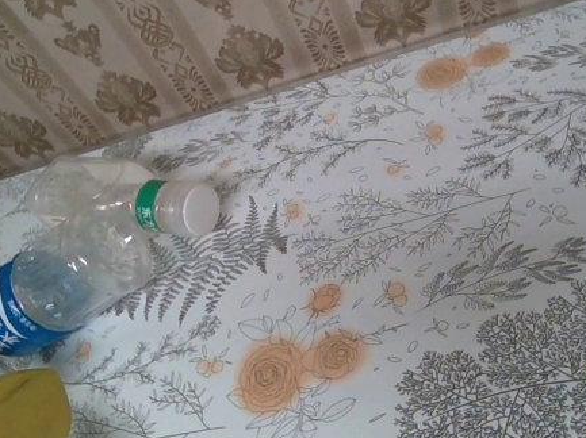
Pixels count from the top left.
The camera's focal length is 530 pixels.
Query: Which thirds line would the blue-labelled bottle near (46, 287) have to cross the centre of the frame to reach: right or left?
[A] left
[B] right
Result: [B]
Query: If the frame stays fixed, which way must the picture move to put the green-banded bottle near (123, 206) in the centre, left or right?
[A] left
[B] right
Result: [B]
